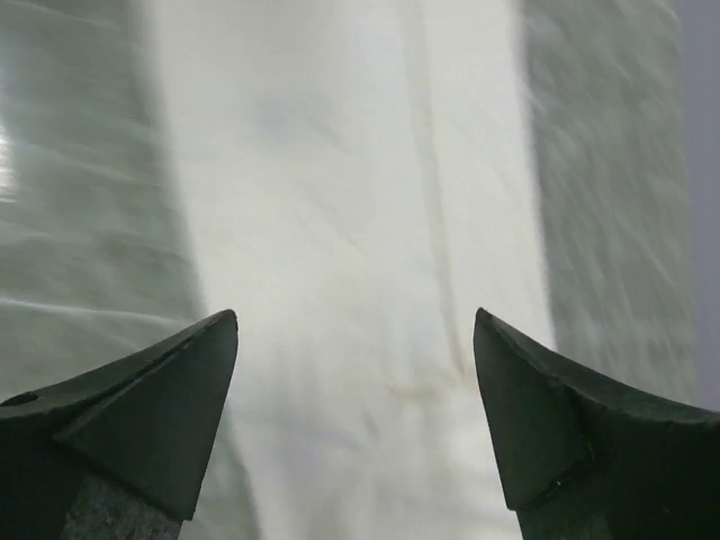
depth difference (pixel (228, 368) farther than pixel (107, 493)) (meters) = 0.066
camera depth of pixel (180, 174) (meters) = 0.254
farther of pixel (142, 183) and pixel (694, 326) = pixel (694, 326)
